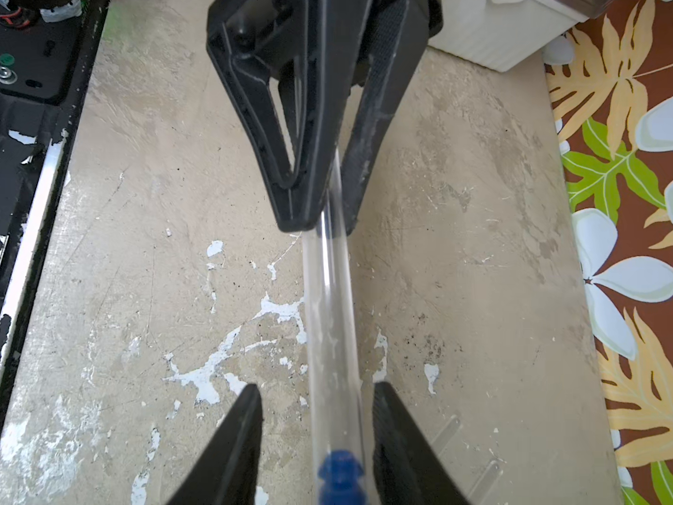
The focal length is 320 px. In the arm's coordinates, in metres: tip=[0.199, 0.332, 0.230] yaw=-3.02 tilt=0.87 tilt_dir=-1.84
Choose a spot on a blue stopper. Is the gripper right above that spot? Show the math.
Blue stopper: pixel (338, 474)
Going straight down, the gripper lands at: (318, 401)
Offset right in the picture ≈ -0.001 m
Offset up in the picture ≈ -0.014 m
Picture right, in the arm's axes = (cos(yaw), sin(yaw)) = (cos(-3.02), sin(-3.02)) = (-0.993, -0.121)
Picture up, in the arm's axes = (-sin(yaw), cos(yaw)) = (0.121, -0.993)
Move = offset right × picture right + offset up × picture up = -0.001 × (-0.993, -0.121) + (-0.014) × (0.121, -0.993) = (-0.001, 0.014) m
New position = tip + move = (0.199, 0.332) + (-0.001, 0.014) = (0.198, 0.346) m
Length of the move = √((-0.001)² + 0.014²) = 0.014 m
Lined up (within 0.02 m)? 0.014 < 0.02, so yes
